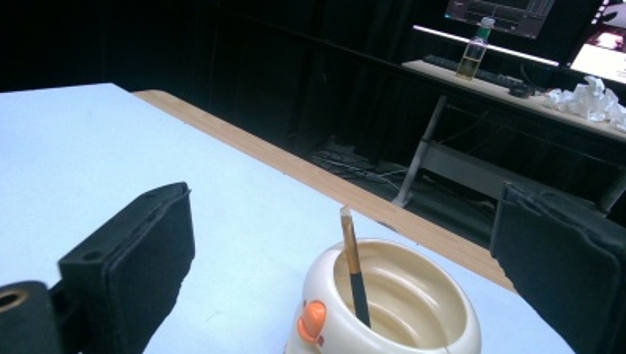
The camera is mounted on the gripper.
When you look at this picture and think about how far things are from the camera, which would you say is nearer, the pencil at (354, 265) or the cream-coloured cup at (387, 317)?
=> The pencil.
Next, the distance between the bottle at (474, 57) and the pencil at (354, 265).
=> 124.1 centimetres.
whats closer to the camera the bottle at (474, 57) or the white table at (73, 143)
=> The white table.
